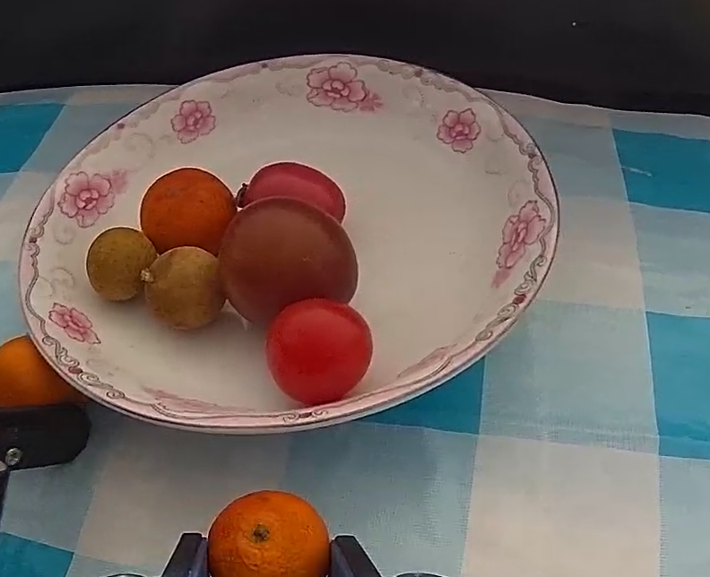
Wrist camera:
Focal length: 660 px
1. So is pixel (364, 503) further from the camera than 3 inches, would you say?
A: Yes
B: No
A
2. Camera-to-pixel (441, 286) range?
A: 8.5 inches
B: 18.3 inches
A
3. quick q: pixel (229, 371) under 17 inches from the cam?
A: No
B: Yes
B
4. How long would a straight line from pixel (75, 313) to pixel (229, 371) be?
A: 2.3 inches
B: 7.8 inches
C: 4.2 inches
A
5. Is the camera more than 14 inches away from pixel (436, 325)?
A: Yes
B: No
B
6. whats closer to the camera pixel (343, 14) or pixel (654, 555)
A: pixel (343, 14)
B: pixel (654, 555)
B
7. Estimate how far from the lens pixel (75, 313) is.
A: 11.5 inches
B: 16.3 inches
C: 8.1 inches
C
